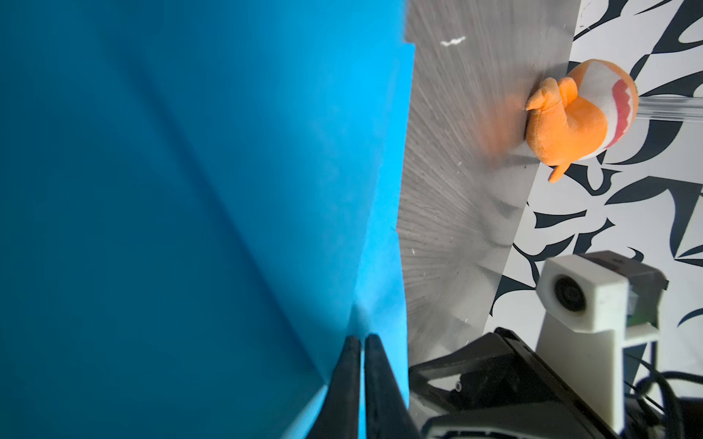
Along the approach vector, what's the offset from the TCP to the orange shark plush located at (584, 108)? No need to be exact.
That'd be 25 cm.
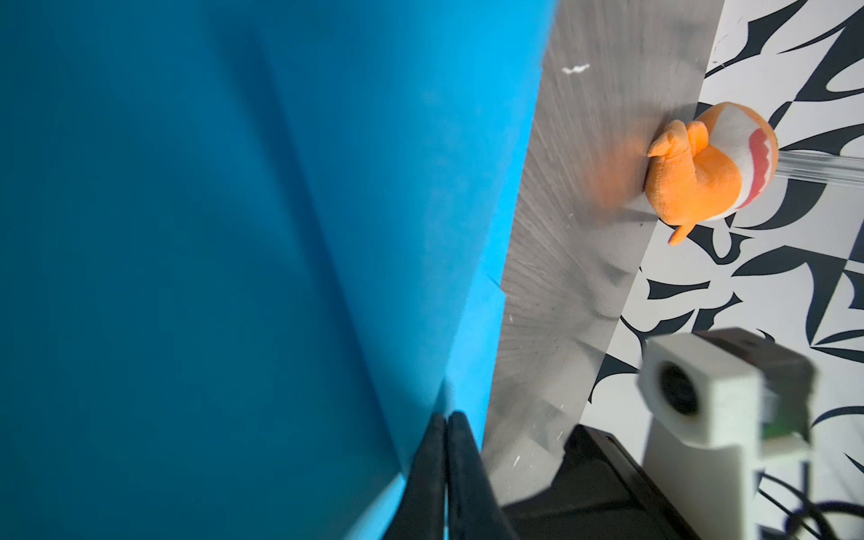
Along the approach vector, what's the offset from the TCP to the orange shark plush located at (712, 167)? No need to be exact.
That'd be 24 cm.
